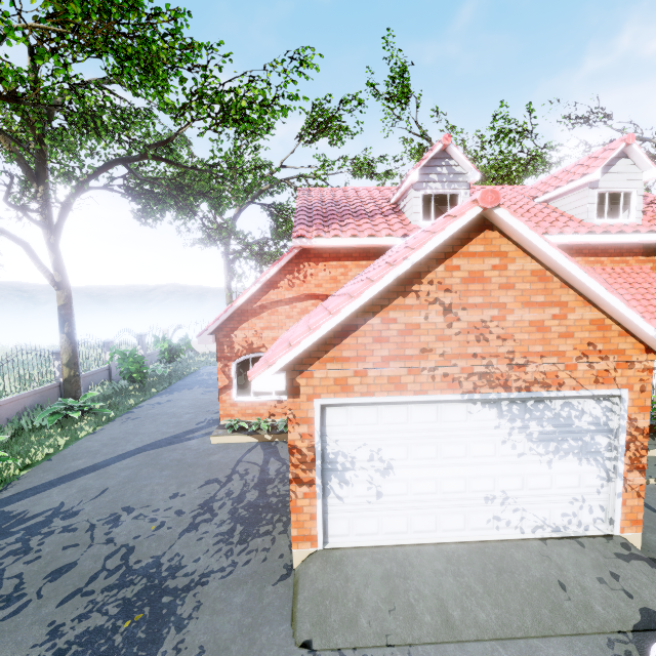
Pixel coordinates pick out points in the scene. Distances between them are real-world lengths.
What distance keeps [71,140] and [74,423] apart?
31.3 ft

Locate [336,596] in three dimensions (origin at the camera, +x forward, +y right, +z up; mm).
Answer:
(4754, 126, -3885)

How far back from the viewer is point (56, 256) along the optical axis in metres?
12.5

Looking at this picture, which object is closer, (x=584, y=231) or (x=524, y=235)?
(x=524, y=235)

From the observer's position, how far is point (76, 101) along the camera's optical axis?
8172mm

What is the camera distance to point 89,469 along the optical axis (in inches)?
349

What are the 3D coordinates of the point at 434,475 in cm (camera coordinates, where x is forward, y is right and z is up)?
(553, 179, -248)

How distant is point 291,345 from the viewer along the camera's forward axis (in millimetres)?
4914

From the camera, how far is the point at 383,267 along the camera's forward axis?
494cm

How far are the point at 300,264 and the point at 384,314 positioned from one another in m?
6.34

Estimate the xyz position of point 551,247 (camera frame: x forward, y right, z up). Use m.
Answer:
(4.85, 3.31, 1.19)

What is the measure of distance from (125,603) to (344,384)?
182 inches

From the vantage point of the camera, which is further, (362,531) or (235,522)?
(235,522)

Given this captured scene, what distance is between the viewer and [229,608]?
4797 mm

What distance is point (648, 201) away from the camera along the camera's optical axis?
13.2m

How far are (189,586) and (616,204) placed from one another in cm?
1616

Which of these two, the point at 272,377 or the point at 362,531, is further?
the point at 362,531

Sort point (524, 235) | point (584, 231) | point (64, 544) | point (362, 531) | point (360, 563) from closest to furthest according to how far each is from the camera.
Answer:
point (524, 235), point (360, 563), point (362, 531), point (64, 544), point (584, 231)

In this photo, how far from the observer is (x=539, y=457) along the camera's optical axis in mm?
5578

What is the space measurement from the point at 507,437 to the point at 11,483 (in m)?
11.5

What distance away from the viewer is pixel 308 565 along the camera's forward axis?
5.28 metres

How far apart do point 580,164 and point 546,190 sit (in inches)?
48.2

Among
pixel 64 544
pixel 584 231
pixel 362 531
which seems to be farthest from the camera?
pixel 584 231
